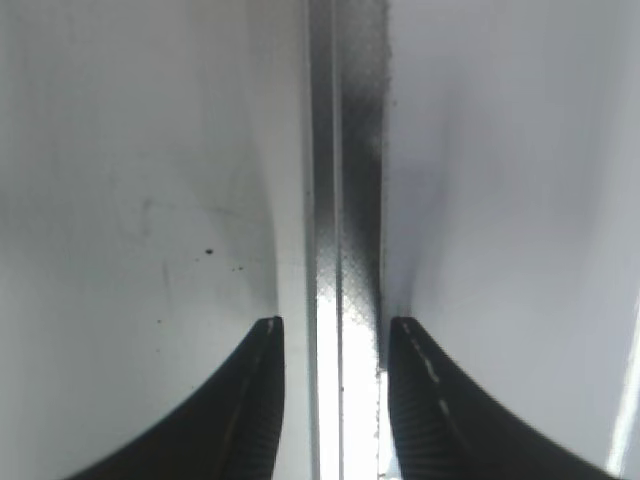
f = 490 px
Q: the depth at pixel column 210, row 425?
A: ~7.4 cm
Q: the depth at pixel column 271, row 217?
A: ~12.0 cm
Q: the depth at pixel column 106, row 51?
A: ~10.8 cm
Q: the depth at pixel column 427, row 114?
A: ~11.1 cm
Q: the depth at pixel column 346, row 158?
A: ~11.3 cm
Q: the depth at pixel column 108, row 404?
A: ~13.7 cm
